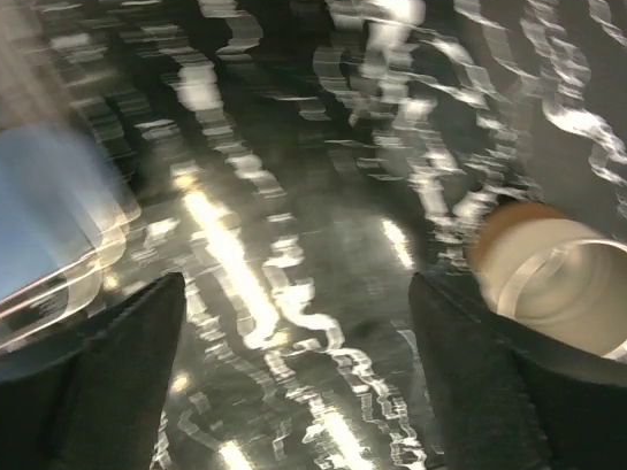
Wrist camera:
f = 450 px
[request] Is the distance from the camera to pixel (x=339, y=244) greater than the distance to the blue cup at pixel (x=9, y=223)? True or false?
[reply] true
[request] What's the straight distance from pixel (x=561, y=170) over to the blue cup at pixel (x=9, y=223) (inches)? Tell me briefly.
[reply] Roughly 12.6 inches.
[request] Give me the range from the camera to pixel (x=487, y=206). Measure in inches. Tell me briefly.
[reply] Roughly 12.0 inches.
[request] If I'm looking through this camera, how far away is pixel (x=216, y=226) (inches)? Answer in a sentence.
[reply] That's 12.4 inches.
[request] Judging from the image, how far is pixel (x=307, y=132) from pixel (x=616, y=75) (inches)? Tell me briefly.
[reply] Somewhere around 7.5 inches.
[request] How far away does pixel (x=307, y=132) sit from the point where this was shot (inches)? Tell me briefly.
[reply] 11.4 inches, roughly.
